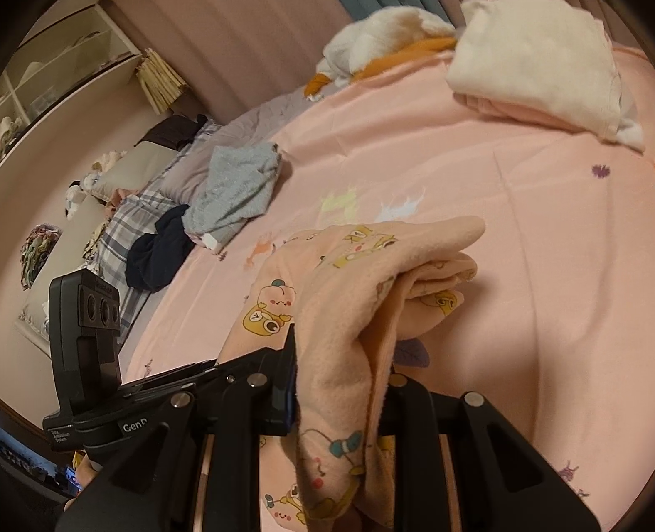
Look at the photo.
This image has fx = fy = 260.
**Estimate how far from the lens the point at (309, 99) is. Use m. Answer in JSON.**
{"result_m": 0.744}

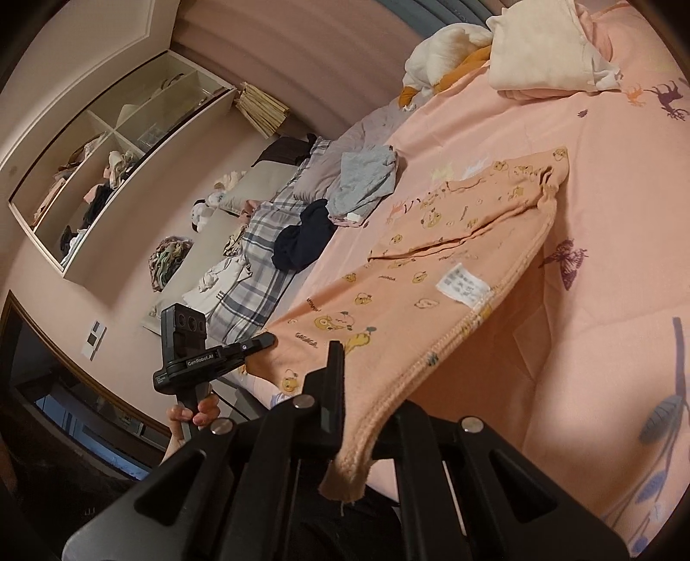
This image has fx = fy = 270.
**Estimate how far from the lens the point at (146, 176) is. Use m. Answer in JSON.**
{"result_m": 1.079}

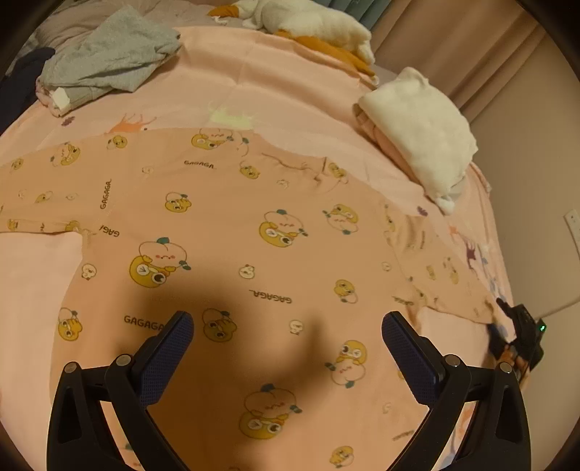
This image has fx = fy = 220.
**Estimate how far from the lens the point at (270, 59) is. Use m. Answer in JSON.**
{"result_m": 0.306}

